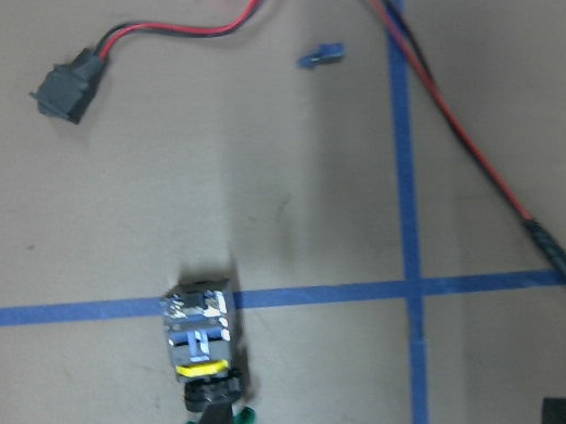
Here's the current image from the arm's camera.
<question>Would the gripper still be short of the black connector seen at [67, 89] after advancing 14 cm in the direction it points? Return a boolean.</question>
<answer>false</answer>
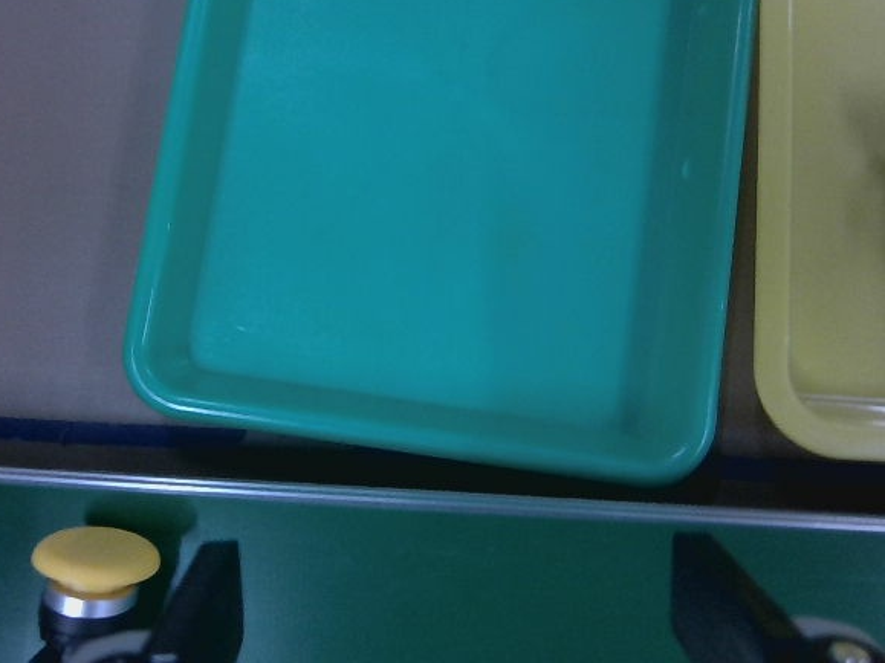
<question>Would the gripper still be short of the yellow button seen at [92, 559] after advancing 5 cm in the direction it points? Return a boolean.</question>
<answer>true</answer>
